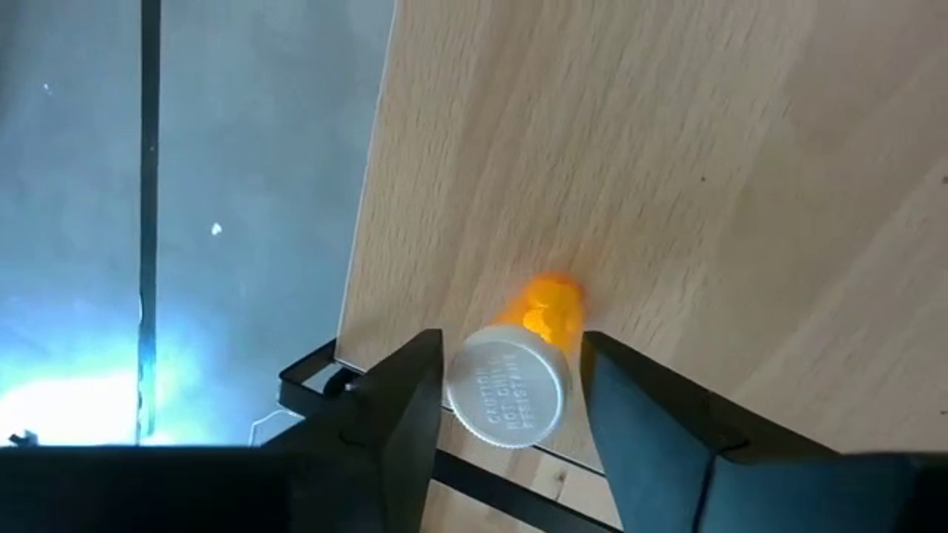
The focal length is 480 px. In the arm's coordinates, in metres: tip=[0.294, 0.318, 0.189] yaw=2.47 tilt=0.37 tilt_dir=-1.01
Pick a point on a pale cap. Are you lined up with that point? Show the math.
Pale cap: pixel (508, 388)
Going straight down, the gripper lands at: (521, 354)
Gap right in the picture: about 0.000 m
Gap up in the picture: about -0.004 m
Picture right, in the arm's axes = (cos(yaw), sin(yaw)) = (cos(2.47), sin(2.47)) = (-0.783, 0.622)
Picture up, in the arm's axes = (-sin(yaw), cos(yaw)) = (-0.622, -0.783)
Move = gap right * picture right + gap up * picture up = 0.000 * (-0.783, 0.622) + (-0.004) * (-0.622, -0.783) = (0.002, 0.003) m
Goal = tip + move = (0.294, 0.318) + (0.002, 0.003) = (0.296, 0.321) m
Distance to move = sqrt(0.002^2 + 0.003^2) = 0.004 m
Lined up (within 0.02 m)? 0.004 < 0.02, so yes
